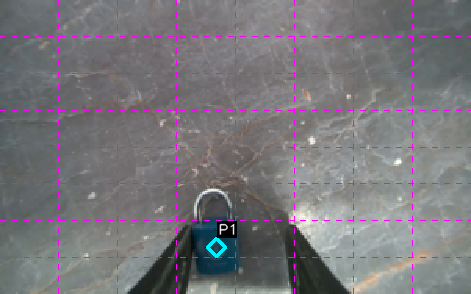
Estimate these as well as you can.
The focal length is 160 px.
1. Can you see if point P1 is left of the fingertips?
Yes.
